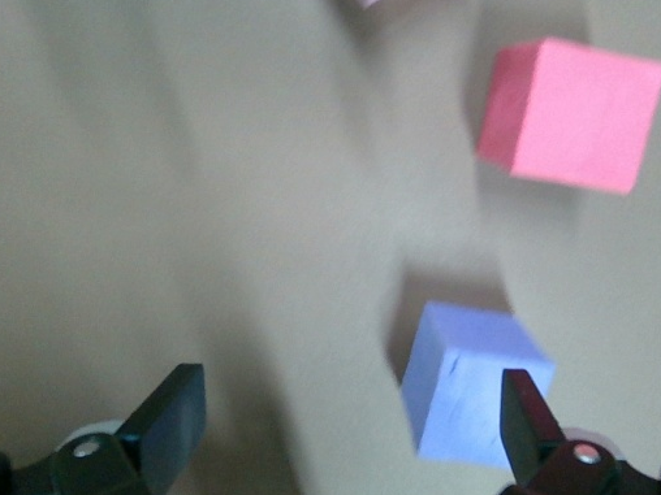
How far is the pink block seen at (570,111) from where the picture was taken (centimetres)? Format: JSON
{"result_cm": 22.1}

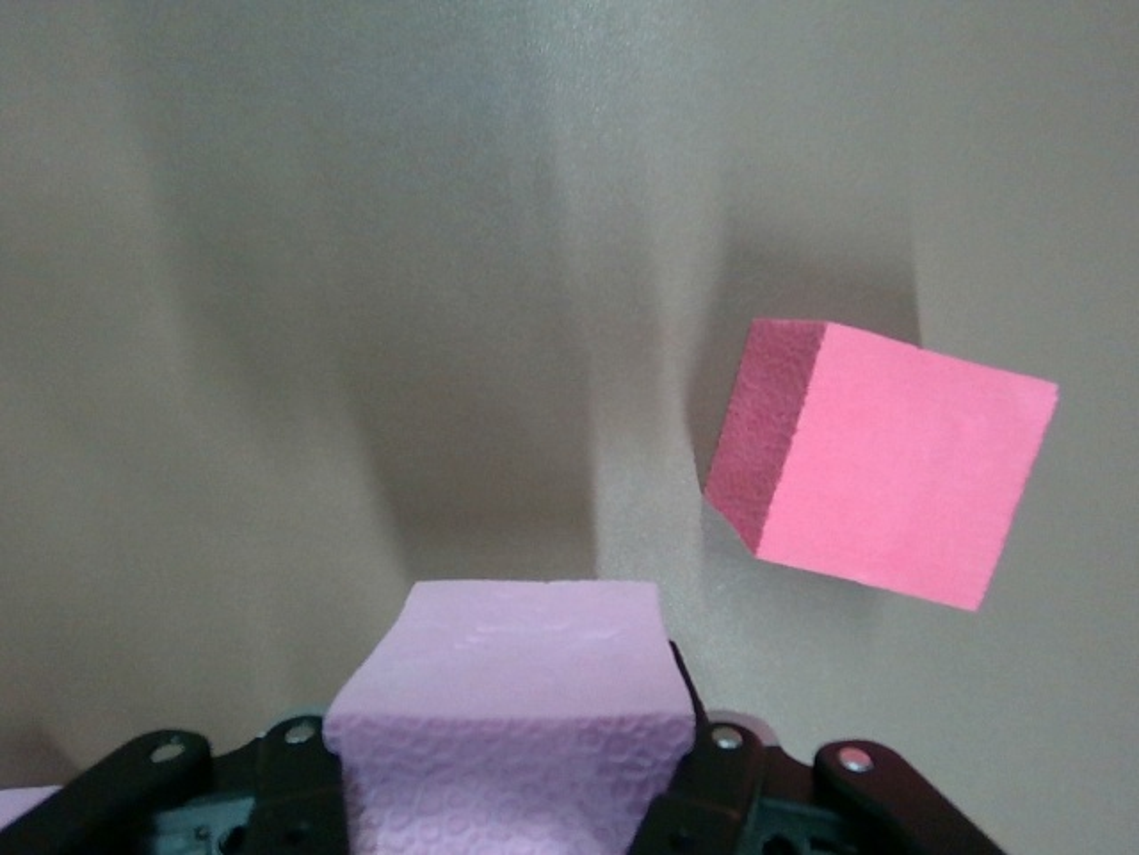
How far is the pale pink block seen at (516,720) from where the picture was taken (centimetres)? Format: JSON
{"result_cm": 10.7}

